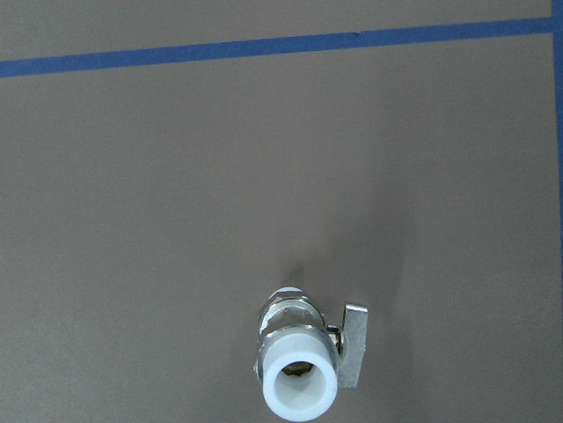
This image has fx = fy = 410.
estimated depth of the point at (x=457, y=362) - 29cm
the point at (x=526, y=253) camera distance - 28cm
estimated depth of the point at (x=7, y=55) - 26cm
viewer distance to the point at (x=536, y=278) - 28cm
